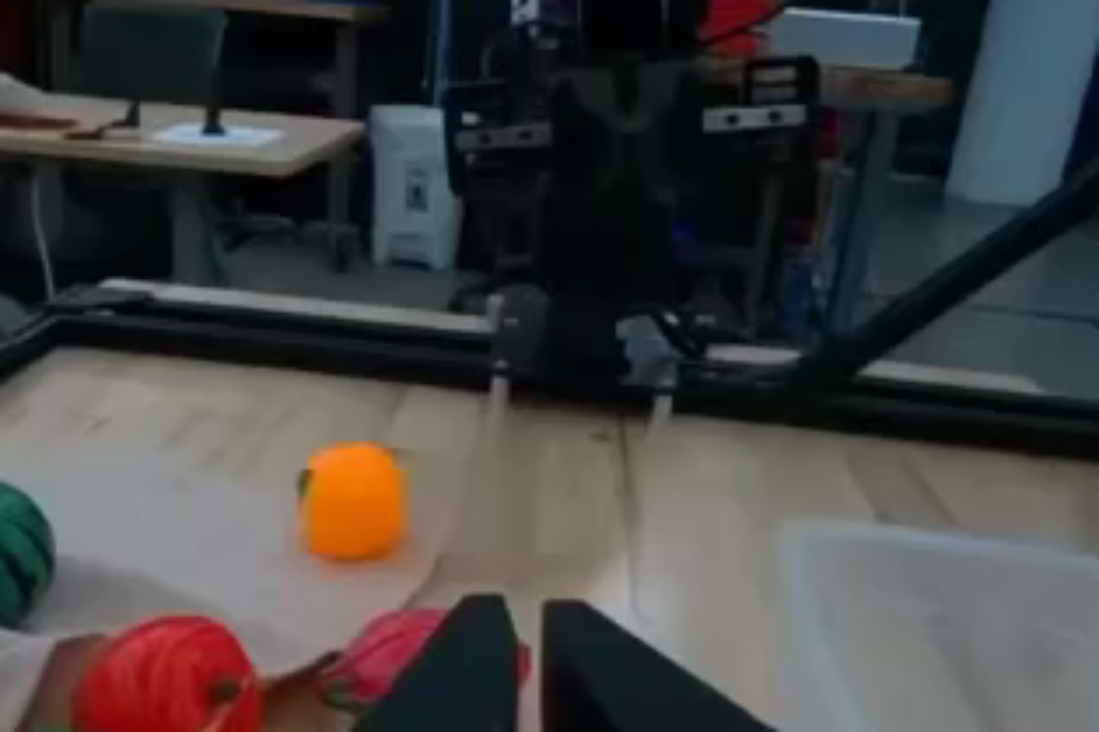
Prompt: Is the orange at (355, 478) too wide for the robot's fingers, which open to 0.027 meters? (Y/N)
Response: Y

Prompt: Centring the orange at (355, 478) horizontally in the frame: does it need to travel right or left?
Response: Right

